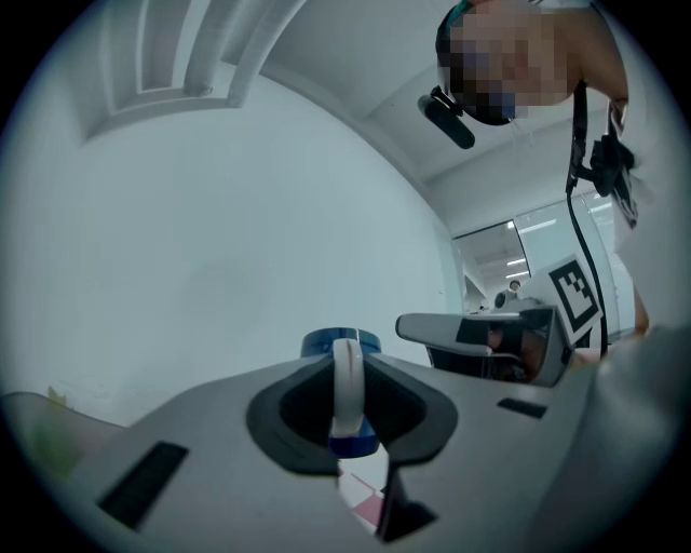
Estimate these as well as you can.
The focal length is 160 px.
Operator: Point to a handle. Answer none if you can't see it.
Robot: (346, 392)
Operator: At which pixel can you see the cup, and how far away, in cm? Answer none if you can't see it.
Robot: (340, 345), 9.8 centimetres
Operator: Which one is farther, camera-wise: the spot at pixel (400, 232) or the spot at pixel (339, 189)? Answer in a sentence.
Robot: The spot at pixel (400, 232) sits farther back.
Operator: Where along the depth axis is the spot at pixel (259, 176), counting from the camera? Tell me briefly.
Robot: Looks like 41.7 centimetres.
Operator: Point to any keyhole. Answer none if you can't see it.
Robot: none
